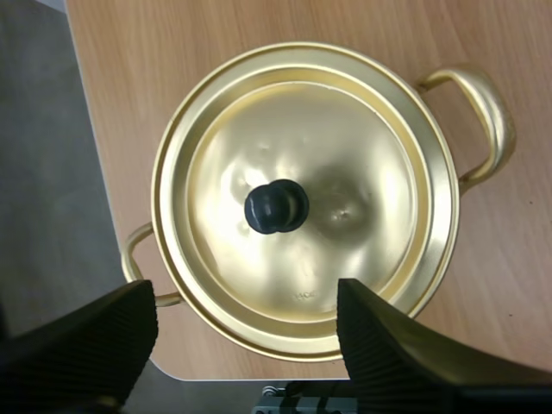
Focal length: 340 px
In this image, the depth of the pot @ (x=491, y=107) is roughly 0.125 meters.
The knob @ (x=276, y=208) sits 0.153 meters from the camera.
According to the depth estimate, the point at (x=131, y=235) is 0.207 meters from the camera.
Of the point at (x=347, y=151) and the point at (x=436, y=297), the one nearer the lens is the point at (x=347, y=151).
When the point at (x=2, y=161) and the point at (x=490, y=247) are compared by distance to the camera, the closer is the point at (x=490, y=247).
